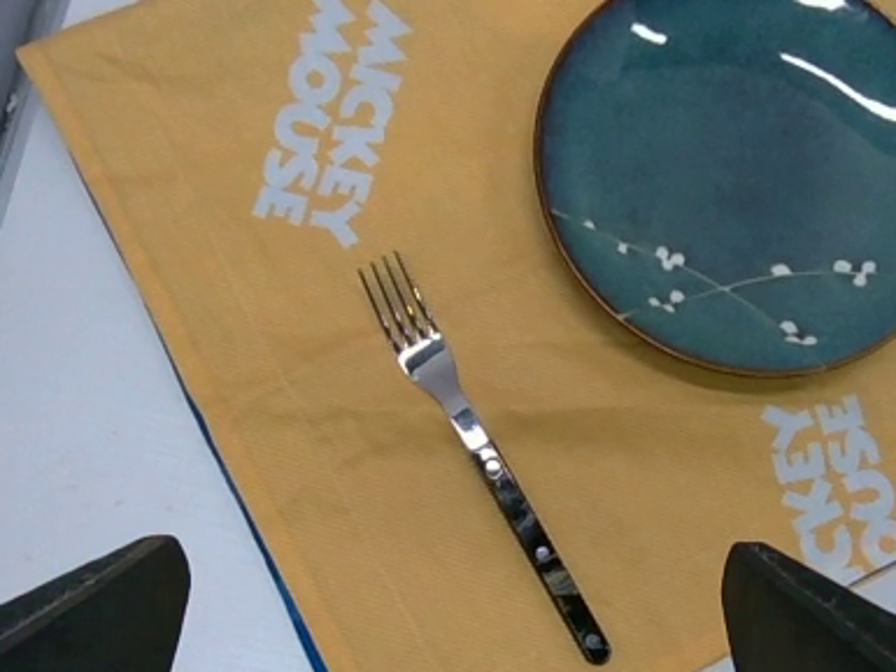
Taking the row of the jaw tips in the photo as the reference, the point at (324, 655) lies below it.
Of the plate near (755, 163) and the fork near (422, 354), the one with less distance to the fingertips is the fork.
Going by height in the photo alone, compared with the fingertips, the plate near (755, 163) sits higher.
